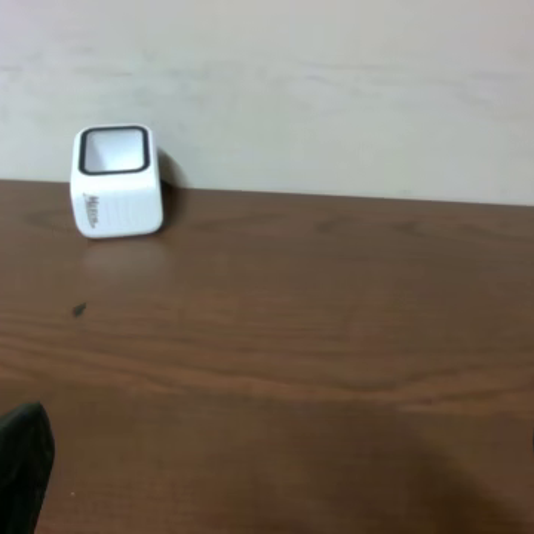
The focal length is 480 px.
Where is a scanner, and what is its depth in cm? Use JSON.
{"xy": [119, 180], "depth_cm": 46.6}
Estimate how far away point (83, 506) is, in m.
0.251
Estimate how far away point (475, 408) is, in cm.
31.4
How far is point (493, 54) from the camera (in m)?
0.495
